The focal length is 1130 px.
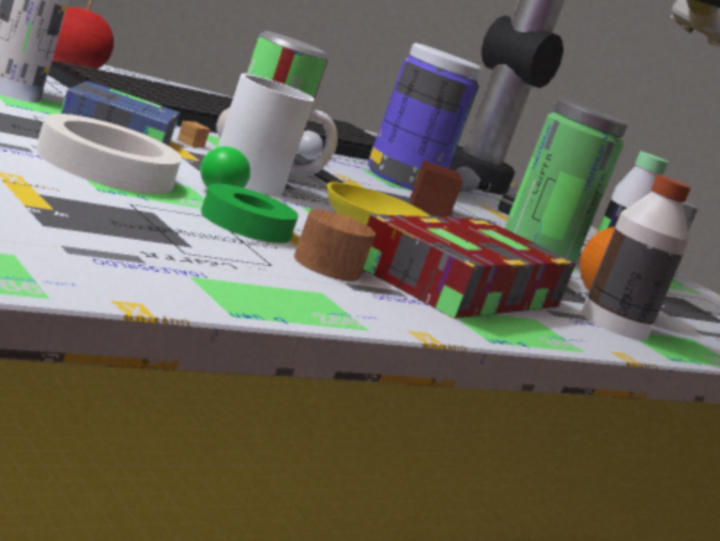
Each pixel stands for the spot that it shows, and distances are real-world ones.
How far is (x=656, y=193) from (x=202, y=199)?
36.8cm

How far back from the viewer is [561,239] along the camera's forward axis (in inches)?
43.81

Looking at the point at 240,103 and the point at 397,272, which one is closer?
the point at 397,272

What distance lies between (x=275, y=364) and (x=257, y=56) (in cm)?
44.3

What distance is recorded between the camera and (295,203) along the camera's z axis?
3.210 feet

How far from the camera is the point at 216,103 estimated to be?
1235 millimetres

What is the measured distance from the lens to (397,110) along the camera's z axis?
1224 millimetres

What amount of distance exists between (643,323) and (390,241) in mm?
243

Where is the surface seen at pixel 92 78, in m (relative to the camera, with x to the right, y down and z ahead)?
(-0.260, -0.187, 1.119)

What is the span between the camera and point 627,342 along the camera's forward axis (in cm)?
90.9

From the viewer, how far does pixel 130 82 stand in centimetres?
117.1

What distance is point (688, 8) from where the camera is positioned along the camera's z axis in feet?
5.59

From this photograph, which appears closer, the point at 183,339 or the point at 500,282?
the point at 183,339

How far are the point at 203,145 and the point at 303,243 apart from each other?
30.4cm

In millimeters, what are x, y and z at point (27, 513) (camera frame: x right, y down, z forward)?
(-616, 451, 2144)

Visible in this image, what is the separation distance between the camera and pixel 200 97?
1237 mm

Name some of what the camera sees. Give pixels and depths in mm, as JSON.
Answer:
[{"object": "bottle", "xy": [640, 262], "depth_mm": 911}, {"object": "jar", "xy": [424, 114], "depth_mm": 1210}]
